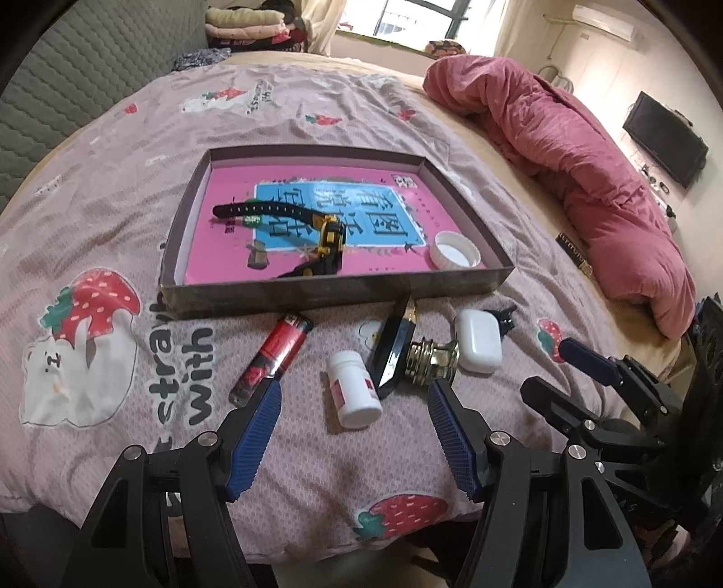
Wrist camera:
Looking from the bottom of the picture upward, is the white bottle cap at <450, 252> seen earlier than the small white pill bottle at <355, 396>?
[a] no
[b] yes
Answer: a
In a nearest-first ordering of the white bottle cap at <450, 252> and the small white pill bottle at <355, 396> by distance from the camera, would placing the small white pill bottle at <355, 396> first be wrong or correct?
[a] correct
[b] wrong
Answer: a
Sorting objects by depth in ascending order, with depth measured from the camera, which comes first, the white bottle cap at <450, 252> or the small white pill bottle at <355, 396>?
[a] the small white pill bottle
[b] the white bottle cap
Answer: a
